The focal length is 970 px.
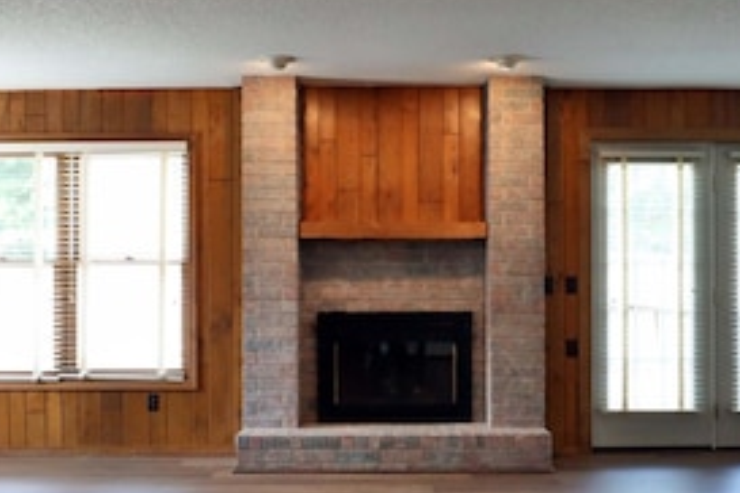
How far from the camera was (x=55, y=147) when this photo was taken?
667 cm

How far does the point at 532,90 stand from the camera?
6.32 m

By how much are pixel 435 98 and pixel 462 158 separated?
45 cm

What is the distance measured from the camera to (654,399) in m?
6.59

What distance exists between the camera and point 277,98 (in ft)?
20.7

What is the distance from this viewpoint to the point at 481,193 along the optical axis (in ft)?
21.6

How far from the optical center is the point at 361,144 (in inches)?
260

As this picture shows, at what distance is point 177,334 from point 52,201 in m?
1.24

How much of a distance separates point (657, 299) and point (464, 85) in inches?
77.5

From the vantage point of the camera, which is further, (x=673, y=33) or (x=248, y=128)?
(x=248, y=128)

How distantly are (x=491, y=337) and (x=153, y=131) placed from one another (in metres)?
2.68

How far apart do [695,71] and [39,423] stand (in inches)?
193

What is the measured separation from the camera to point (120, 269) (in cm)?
662

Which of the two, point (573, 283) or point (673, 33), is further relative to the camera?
point (573, 283)

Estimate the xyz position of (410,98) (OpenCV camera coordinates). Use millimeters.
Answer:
(280, -1001, 6608)

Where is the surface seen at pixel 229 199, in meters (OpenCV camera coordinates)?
(-0.96, -0.32, 6.63)

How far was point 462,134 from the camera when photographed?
21.6ft

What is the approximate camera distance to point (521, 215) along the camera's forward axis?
6.35 metres

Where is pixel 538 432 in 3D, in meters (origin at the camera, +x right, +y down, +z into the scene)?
(1.07, 1.19, 6.10)

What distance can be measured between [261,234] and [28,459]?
85.7 inches
